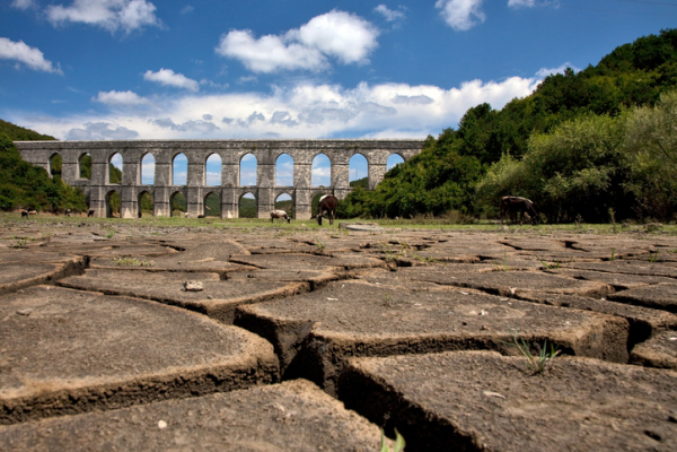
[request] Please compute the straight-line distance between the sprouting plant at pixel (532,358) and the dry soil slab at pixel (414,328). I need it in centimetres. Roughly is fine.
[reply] 17 centimetres
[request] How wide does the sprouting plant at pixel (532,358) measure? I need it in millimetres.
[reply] 56 millimetres
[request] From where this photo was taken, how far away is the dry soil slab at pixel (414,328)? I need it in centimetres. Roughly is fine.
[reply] 72 centimetres
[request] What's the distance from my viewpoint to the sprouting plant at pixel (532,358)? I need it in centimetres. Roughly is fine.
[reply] 64 centimetres
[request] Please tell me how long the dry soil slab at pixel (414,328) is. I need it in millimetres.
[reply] 593 millimetres
